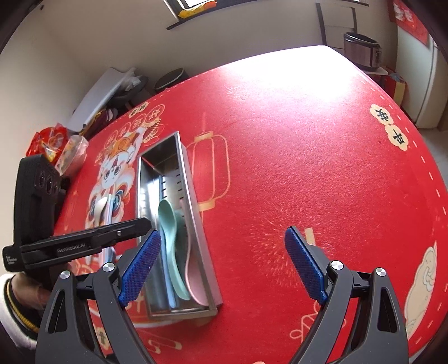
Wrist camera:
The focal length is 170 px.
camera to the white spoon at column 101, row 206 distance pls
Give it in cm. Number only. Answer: 33.9
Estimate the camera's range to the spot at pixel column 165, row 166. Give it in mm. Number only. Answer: 321
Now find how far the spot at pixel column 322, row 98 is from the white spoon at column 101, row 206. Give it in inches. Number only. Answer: 20.9
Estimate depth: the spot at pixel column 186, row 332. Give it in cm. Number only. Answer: 16.7
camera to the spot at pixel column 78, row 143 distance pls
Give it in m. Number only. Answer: 0.504
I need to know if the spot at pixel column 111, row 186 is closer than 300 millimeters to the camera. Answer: nope
